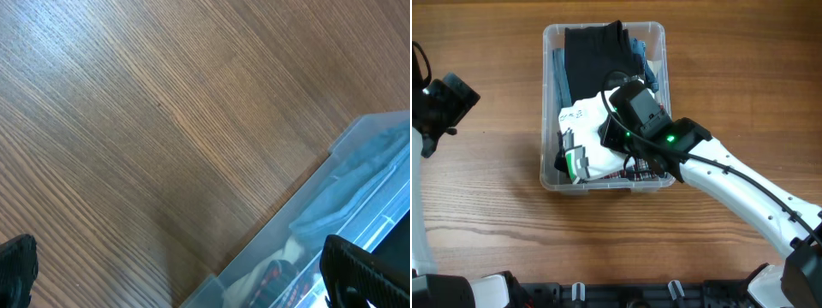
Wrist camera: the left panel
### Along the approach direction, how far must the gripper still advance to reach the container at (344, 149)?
9.1 inches.

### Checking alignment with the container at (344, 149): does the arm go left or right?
Right.

